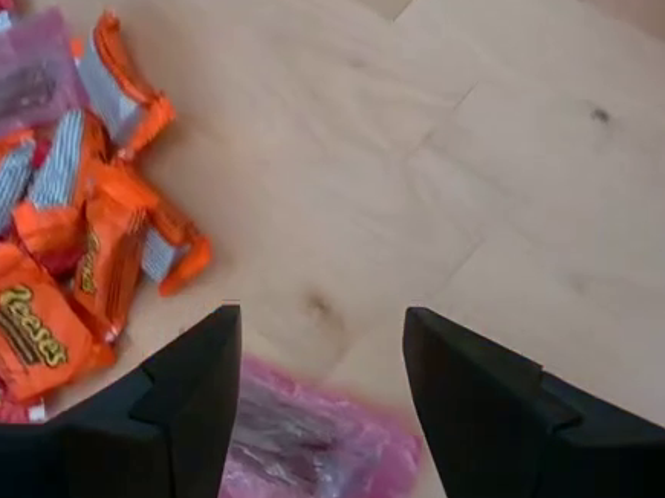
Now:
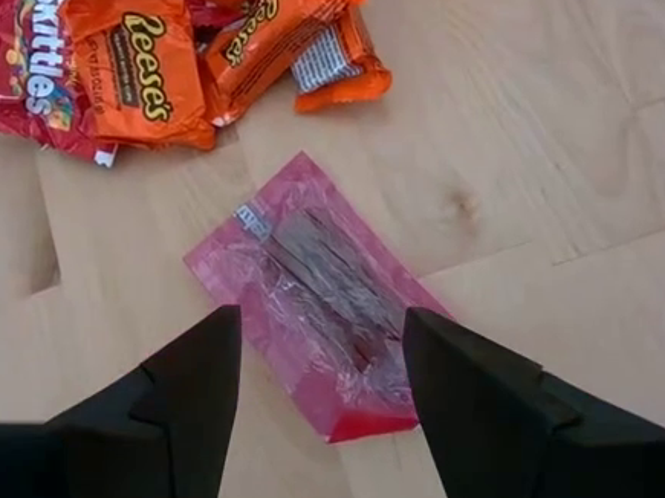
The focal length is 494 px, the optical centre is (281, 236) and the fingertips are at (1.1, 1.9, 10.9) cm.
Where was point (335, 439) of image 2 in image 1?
out of view
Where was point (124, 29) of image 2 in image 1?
[2, 307]
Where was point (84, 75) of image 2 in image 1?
out of view
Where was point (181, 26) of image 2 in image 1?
[43, 283]
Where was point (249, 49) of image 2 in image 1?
[97, 278]
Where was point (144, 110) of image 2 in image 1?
[46, 361]
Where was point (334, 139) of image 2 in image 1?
[203, 303]
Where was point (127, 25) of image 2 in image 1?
[3, 302]
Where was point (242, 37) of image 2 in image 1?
[87, 272]
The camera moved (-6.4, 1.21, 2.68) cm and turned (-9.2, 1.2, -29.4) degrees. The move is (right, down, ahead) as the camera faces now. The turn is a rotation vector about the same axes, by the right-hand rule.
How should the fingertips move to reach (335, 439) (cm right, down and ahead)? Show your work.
Match in image 1: out of view, so can't triangulate
Estimated depth: about 18.3 cm
Right of the camera = (x - centre x) * depth / focal length = (335 - 281) * 18.3 / 494 = 2.0 cm
Down from the camera = (y - centre y) * depth / focal length = (439 - 236) * 18.3 / 494 = 7.5 cm
From the fingertips = (right, down, depth) - fingertips = (2.0, 7.5, 18.3) - (1.1, 1.9, 10.9) = (0.9, 5.6, 7.4) cm
Would the fingertips close on that exact spot? no
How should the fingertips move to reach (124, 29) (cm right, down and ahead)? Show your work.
Match in image 1: (2, 307)
Lens distortion: small
Without the rotation = (2, 307) rotated by (9.2, -1.2, 29.4) degrees = (6, 79)
Shift in x = 6 - 124 = -118 px
Pixels from centre = 6 - 281 = -275 px
Depth = (focal length * move right - pixels from centre * move ahead) / shift = (494 * (-6.4) - (-275) * 2.68) / (-118) = (-3161.6 - (-737)) / (-118) = -2424.6 / (-118) = 20.5 cm
Right of the camera = (x - centre x) * depth / focal length = (124 - 281) * 20.5 / 494 = -6.5 cm
Down from the camera = (y - centre y) * depth / focal length = (29 - 236) * 20.5 / 494 = -8.6 cm
From the fingertips = (right, down, depth) - fingertips = (-6.5, -8.6, 20.5) - (1.1, 1.9, 10.9) = (-7.6, -10.5, 9.6) cm
Would the fingertips close on that exact spot? no
